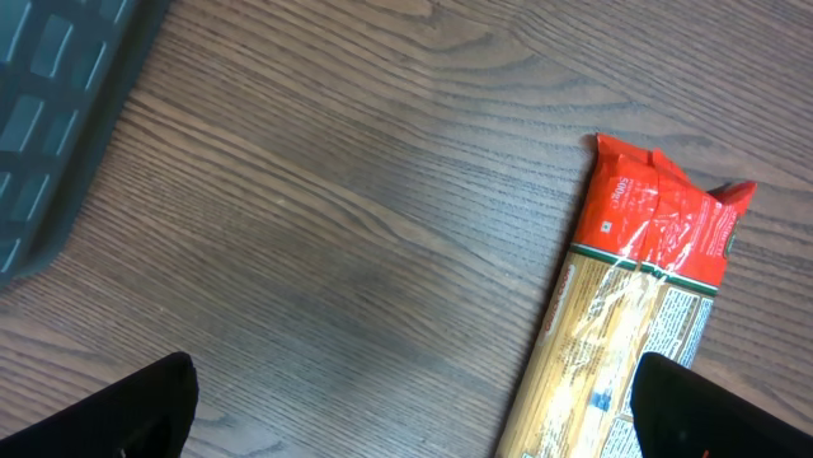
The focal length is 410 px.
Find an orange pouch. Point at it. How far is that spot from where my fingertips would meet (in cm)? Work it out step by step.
Where the fingertips would meet: pixel (403, 377), depth ≈ 9.5 cm
Orange pouch: pixel (648, 256), depth ≈ 22.1 cm
Forward = object depth - fingertip depth = 22.1 - 9.5 = 12.6 cm
Right of the fingertips ≈ 13.1 cm
Down from the fingertips ≈ -2.0 cm
Straight-line distance = sqrt(forward^2 + right^2 + down^2) = sqrt(12.6^2 + 13.1^2 + (-2.0)^2) = 18.3 cm
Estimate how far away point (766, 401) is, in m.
0.26
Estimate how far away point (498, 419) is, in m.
0.26
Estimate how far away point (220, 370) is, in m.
0.26
